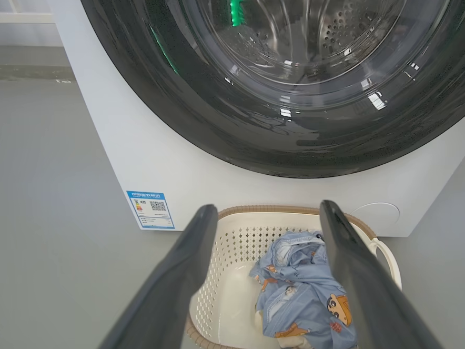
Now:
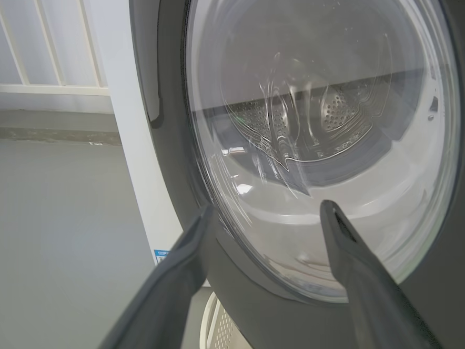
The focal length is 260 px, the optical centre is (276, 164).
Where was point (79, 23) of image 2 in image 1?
out of view
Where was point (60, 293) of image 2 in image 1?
[28, 241]
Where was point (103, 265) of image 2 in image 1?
[76, 210]
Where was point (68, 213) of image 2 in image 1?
[35, 157]
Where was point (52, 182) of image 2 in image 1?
[15, 124]
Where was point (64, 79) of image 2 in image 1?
[20, 5]
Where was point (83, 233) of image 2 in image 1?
[52, 177]
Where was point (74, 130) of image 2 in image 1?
[37, 66]
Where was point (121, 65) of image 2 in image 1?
out of view
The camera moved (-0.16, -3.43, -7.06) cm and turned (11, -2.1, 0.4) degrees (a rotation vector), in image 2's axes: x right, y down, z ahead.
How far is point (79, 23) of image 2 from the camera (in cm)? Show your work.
In image 1: out of view, so can't triangulate
Depth: about 99.8 cm
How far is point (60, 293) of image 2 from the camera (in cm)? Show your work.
In image 1: (28, 241)
Lens distortion: too large to triangulate
Depth: about 54.0 cm
